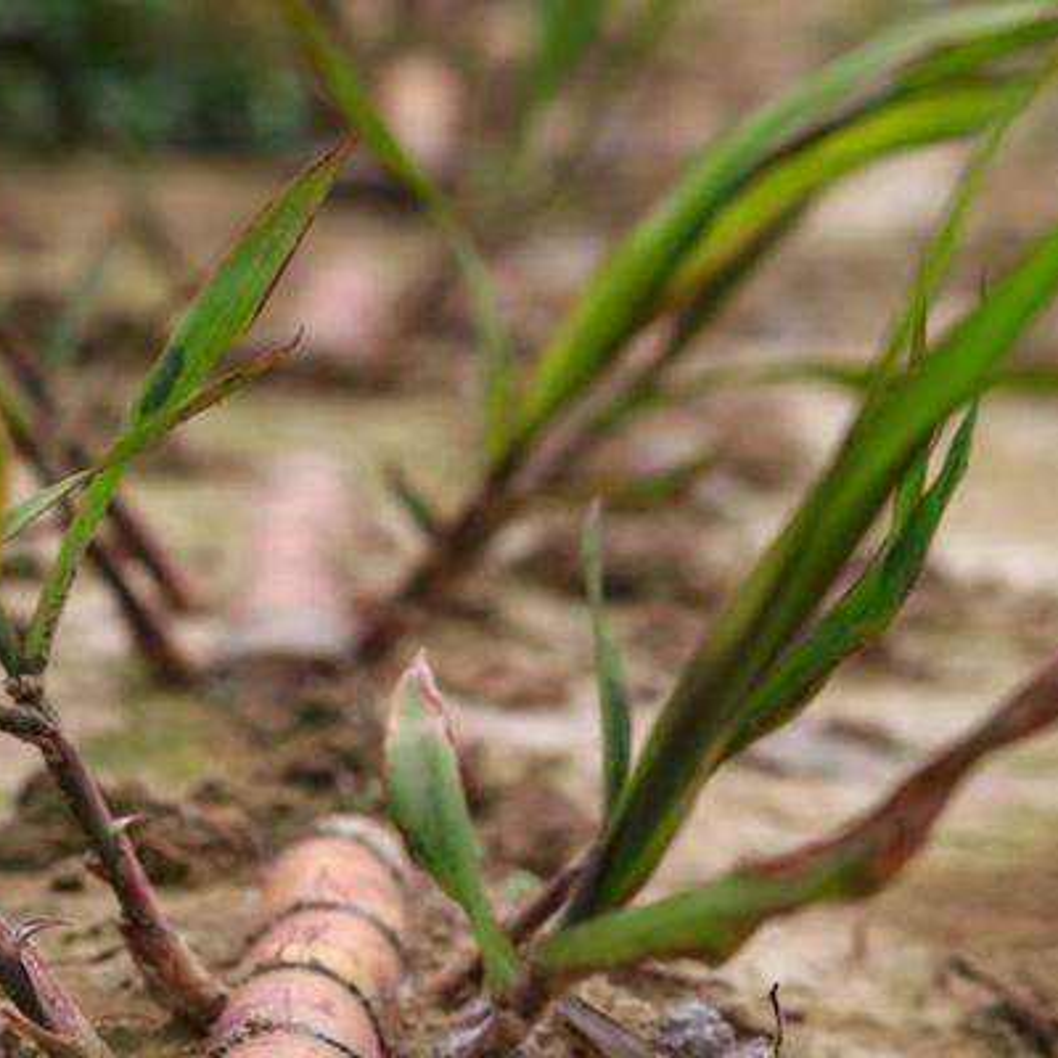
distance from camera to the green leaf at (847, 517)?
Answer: 470 millimeters
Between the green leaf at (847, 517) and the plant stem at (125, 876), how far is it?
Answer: 151 millimeters
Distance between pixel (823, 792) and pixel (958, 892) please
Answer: 63 millimeters
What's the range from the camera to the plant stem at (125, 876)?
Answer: 533 millimeters
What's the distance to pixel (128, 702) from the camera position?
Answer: 754 millimeters
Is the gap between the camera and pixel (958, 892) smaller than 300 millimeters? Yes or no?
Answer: no
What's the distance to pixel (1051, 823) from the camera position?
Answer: 726 millimeters
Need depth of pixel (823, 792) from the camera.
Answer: 739 millimeters
